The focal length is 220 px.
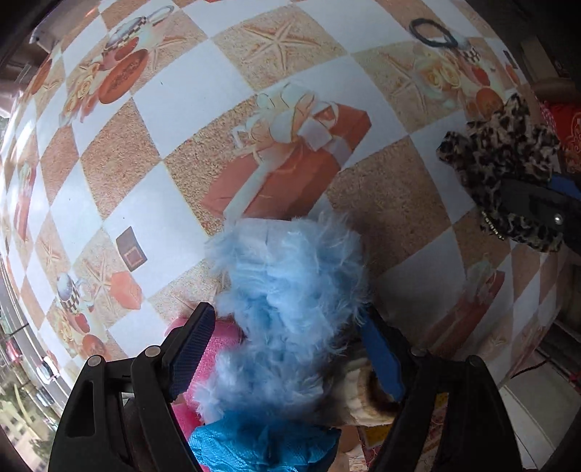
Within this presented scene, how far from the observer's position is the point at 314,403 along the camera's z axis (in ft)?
0.291

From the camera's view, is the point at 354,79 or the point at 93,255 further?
the point at 93,255

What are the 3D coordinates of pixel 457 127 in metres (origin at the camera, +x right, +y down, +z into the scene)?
(0.110, -0.076, 0.094)

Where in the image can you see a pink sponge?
(217, 344)

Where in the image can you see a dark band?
(448, 34)

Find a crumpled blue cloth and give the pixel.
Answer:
(261, 446)

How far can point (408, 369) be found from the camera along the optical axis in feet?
0.202

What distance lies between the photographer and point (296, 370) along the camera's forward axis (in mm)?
89

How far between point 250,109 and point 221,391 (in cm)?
14.5

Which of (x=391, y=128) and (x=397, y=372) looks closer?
(x=397, y=372)

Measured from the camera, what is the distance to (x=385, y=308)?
119 mm

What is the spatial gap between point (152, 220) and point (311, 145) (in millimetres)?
96

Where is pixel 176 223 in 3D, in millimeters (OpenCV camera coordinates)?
(-59, -13, 111)

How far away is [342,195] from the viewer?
107 millimetres

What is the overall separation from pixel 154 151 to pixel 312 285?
4.36 inches

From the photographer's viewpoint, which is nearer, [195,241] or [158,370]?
[158,370]

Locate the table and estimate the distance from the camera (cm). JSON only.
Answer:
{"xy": [120, 153], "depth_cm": 10.2}

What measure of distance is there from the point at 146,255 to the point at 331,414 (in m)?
0.138

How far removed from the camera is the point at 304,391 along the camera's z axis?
8.7cm

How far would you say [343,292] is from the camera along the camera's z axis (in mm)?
91

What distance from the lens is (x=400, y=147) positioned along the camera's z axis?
100 mm
